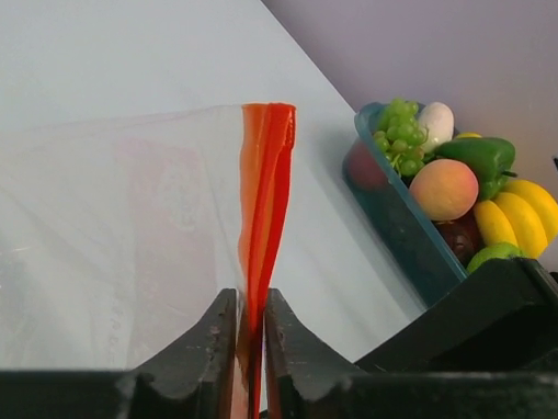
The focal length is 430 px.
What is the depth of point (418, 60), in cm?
66.8
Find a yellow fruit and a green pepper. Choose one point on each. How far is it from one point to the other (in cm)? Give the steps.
Yellow fruit: pixel (494, 226), depth ≈ 51.3 cm
Green pepper: pixel (489, 157), depth ≈ 50.2 cm
Offset in the image plane ≈ 8.1 cm
Depth offset = 51.3 - 50.2 = 1.1 cm
Distance = √(offset in the image plane² + depth offset²) = √(8.1² + 1.1²) = 8.2 cm
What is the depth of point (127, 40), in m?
0.53
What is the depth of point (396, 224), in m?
0.54
